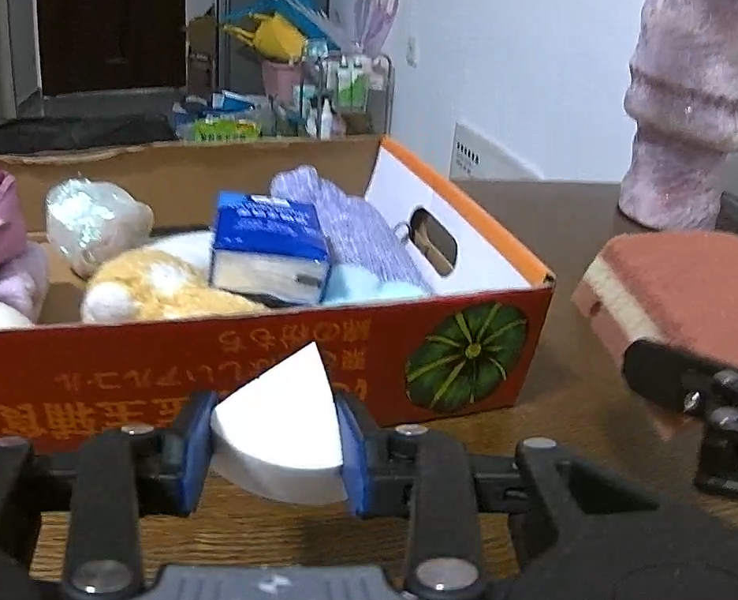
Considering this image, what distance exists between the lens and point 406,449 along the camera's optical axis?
0.111 m

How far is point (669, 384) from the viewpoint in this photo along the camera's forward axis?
0.171 metres

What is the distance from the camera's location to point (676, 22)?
1.401 ft

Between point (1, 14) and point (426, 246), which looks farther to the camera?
point (1, 14)

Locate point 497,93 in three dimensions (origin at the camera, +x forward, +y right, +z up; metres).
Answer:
(1.283, 0.306, 0.465)

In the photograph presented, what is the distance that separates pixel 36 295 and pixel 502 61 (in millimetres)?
1202

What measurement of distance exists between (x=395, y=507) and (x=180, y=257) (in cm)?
20.1

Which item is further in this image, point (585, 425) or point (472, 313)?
point (585, 425)

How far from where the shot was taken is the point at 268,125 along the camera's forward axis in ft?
8.297

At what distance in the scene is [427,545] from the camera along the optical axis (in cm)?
7.2

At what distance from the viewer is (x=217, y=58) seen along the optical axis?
106.43 inches

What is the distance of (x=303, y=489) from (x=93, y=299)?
0.153 m

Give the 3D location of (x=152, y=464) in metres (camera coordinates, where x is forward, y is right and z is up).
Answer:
(0.098, -0.038, -0.030)

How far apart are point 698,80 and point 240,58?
2.588m

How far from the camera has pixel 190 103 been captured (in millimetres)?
3007

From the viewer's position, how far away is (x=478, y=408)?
27.8 cm

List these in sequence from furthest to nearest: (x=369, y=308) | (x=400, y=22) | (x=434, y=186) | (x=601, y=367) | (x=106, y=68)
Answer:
(x=106, y=68), (x=400, y=22), (x=434, y=186), (x=601, y=367), (x=369, y=308)

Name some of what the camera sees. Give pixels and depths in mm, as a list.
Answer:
- white wedge-shaped makeup sponge [280, 430]: 135 mm
- lilac cloth [344, 223]: 353 mm
- blue tissue pack [269, 246]: 257 mm
- orange cardboard box [121, 388]: 208 mm
- yellow plush [154, 289]: 243 mm
